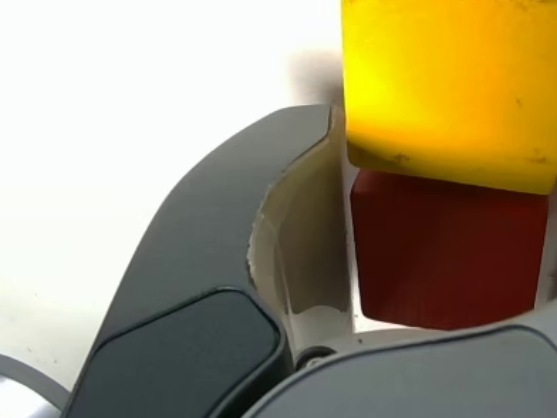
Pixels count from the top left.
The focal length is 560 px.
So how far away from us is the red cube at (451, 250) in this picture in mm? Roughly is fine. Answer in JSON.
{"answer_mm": 113}
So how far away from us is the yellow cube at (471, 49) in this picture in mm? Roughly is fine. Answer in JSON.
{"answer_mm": 88}
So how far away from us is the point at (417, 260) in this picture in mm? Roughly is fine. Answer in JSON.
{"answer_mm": 118}
